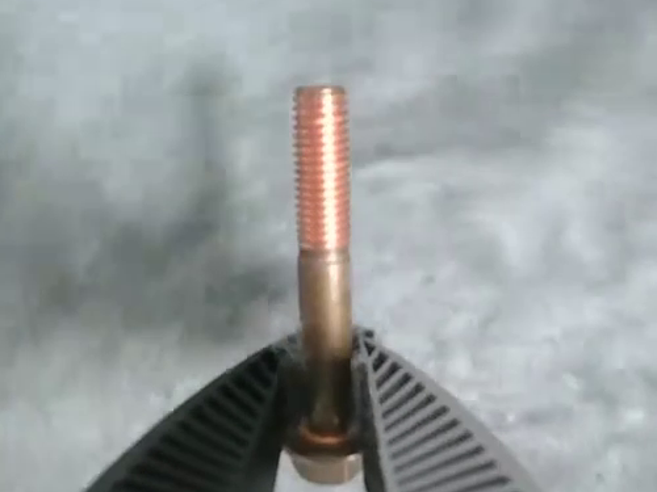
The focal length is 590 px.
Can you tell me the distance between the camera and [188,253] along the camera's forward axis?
0.143m

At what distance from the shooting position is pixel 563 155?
13.2cm

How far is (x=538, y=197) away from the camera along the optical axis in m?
0.135

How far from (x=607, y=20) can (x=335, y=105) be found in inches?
2.46

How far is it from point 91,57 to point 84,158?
22 millimetres

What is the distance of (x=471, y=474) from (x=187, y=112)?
0.095 meters

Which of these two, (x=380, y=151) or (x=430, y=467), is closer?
(x=430, y=467)

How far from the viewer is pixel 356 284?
5.65 inches

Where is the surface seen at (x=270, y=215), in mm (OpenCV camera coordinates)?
(-14, -7, 139)

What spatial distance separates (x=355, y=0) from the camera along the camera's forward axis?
0.125 metres

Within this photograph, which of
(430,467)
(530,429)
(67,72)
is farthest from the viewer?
(530,429)

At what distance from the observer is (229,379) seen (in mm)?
113

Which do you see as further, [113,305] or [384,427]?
[113,305]

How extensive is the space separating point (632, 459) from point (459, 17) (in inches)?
4.75

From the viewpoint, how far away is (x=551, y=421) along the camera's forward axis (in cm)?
15.3

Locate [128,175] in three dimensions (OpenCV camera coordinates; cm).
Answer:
(-4.6, -1.6, 13.8)

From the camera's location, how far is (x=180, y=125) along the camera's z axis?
0.134m

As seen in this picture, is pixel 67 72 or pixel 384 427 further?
pixel 67 72

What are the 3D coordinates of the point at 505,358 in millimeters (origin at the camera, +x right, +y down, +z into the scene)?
(44, 28, 148)

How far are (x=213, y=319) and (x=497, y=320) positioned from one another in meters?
0.070

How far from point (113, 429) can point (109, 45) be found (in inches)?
3.86

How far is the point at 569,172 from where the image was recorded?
133 mm

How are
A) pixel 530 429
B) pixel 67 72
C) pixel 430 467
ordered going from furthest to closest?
pixel 530 429 → pixel 67 72 → pixel 430 467
